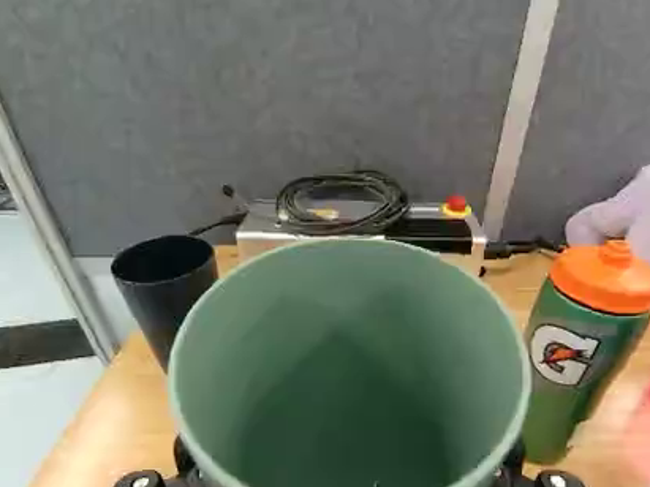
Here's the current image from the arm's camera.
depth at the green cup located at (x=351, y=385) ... 0.143 meters
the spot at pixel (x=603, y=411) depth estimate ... 0.367 meters
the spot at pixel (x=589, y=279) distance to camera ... 0.245 meters
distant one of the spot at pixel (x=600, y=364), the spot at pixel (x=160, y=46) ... the spot at pixel (x=160, y=46)
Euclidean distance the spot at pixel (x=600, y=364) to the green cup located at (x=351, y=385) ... 0.224 meters
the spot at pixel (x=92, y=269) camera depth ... 0.818 meters
